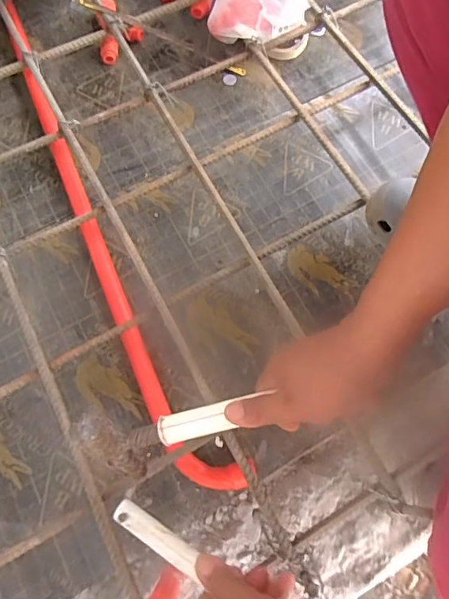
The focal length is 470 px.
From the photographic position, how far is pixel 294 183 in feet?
2.405

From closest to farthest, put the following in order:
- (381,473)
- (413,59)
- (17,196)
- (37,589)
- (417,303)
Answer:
(417,303) < (413,59) < (381,473) < (37,589) < (17,196)

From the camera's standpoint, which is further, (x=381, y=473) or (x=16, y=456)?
(x=16, y=456)

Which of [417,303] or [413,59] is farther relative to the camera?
[413,59]

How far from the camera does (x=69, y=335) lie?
0.676 metres

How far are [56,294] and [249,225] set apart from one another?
0.995 feet

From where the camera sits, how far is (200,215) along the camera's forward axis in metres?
0.723

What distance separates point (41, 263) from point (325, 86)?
0.546 metres

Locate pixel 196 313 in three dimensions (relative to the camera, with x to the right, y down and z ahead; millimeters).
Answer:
(-40, 18, 679)

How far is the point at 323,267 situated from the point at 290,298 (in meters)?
0.070

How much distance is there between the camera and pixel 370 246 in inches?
27.52

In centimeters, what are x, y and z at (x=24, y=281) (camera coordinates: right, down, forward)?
(-29.4, -2.9, 69.7)

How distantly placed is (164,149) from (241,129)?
0.131 m

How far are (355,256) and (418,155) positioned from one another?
198 mm

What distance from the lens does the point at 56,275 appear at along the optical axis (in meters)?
0.702

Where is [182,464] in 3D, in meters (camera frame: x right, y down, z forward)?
(-0.052, 0.203, 0.615)

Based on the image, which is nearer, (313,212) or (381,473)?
(381,473)

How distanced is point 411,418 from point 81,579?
0.468 metres

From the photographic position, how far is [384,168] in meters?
0.738

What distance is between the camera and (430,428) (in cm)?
67.5

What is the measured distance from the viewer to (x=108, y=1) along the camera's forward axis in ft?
2.606

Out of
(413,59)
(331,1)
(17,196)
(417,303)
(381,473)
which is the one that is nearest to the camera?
(417,303)

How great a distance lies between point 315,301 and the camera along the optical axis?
685 mm
